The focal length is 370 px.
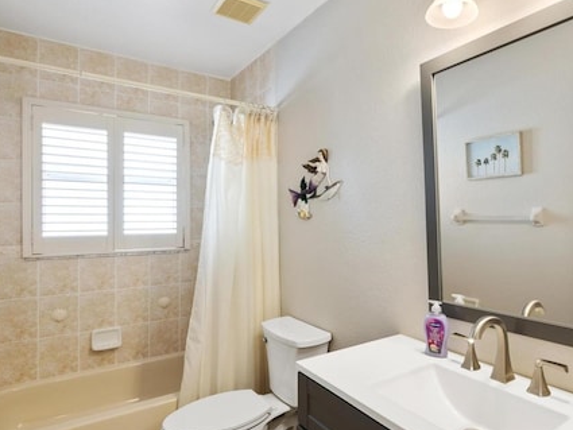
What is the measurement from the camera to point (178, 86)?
9.71ft

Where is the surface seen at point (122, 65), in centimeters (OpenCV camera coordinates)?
(-110, -103, 280)

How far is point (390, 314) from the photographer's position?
1.51 metres

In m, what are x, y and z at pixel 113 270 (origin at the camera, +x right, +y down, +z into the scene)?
(-1.14, 0.38, 2.71)

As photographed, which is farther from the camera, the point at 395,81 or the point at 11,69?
the point at 11,69

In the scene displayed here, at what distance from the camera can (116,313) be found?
2705 mm

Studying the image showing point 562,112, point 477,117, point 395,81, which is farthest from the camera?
point 395,81

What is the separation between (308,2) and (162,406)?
89.3 inches

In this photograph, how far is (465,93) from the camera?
1.21 metres

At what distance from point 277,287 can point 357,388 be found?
1.32m

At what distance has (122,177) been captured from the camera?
2720 mm

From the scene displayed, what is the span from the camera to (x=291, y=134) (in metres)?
2.25

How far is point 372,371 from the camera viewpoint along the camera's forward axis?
1130 mm

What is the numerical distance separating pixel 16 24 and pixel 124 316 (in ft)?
6.14

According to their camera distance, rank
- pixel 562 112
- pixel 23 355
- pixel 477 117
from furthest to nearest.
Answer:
pixel 23 355
pixel 477 117
pixel 562 112

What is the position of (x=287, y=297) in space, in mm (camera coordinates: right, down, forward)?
(21, 498, 2260)

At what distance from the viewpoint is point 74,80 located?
8.70ft

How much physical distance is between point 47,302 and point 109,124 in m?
1.20

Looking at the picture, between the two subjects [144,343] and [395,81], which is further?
[144,343]

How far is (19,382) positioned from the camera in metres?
2.46

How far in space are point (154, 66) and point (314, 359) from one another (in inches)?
98.1

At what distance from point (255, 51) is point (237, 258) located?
1.39 metres

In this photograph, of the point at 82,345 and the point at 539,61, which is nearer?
the point at 539,61
